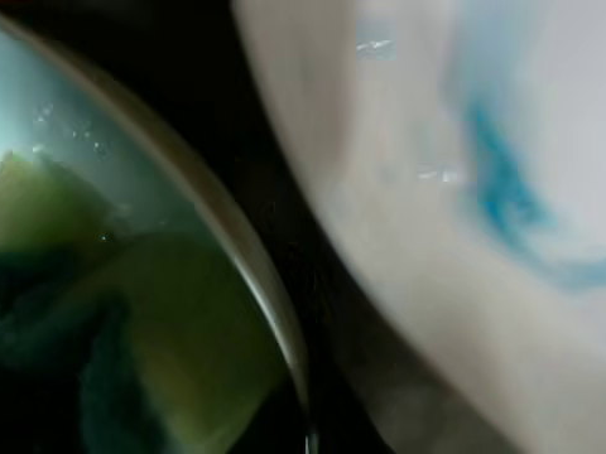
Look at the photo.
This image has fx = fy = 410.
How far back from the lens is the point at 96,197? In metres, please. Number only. 0.09
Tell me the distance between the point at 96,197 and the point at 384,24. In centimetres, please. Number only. 7
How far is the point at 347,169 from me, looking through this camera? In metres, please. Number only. 0.08
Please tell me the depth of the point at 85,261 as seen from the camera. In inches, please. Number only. 4
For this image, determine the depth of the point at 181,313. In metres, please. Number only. 0.09
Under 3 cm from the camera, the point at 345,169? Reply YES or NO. NO
